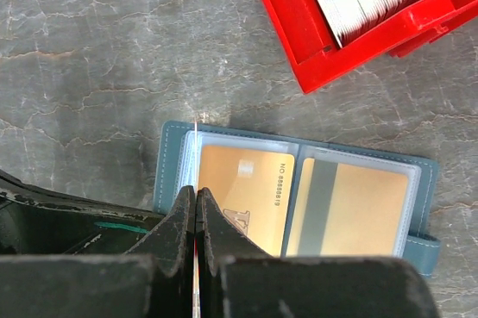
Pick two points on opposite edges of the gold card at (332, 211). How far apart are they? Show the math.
Real size: about 5.5 cm
Opposite edges: (296, 205), (400, 223)
Size in pixels = sqrt((400 - 296)^2 + (223 - 205)^2) = 106 px
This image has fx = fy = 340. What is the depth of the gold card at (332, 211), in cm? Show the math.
Depth = focal length * real size / size in pixels = 340 * 5.5 / 106 = 17.6 cm
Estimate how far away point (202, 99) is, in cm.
22.1
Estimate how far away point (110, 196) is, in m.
0.244
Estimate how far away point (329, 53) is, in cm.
15.4
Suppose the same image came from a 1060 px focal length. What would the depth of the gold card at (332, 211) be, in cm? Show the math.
Depth = focal length * real size / size in pixels = 1060 * 5.5 / 106 = 55.0 cm
